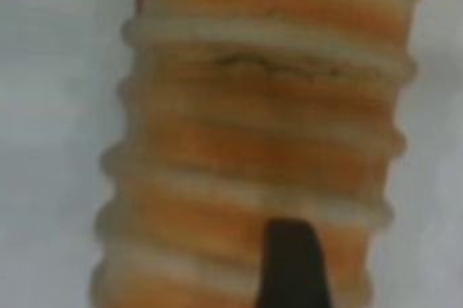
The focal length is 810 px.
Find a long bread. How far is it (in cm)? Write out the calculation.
Pixel: (279, 56)
Edge pixels: (130, 44), (404, 86)
Apparent span = sqrt((404 - 130)^2 + (86 - 44)^2) = 277 px
Real span: about 5.9 cm
Depth = focal length * real span / apparent span = 810 * 5.9 / 277 = 17.3 cm
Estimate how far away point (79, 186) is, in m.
0.203
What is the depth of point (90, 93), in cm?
20.5
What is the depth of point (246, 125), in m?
0.161
